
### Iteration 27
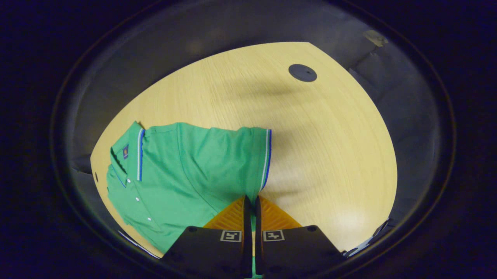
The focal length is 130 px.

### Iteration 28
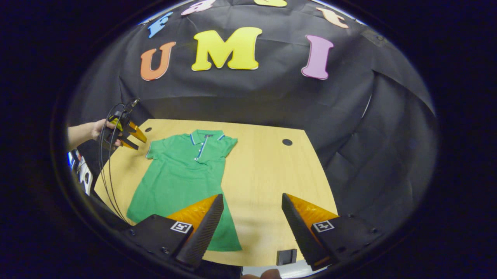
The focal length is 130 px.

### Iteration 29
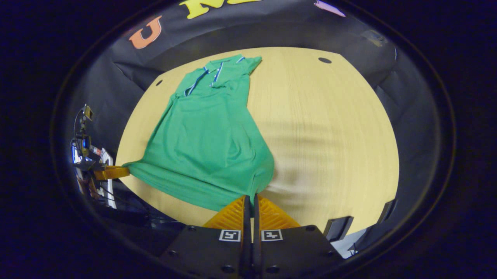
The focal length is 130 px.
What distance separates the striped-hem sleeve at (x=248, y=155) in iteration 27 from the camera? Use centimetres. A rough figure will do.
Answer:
15
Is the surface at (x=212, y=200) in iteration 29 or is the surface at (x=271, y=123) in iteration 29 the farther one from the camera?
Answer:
surface at (x=271, y=123) in iteration 29
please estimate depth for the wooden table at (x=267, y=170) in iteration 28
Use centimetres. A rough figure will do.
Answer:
45
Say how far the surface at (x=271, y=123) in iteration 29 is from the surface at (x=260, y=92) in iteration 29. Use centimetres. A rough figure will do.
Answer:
11
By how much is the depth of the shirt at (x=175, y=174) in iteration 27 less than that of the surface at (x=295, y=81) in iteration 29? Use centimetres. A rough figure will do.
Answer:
13
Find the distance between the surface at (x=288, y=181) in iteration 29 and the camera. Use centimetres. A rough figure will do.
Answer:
19
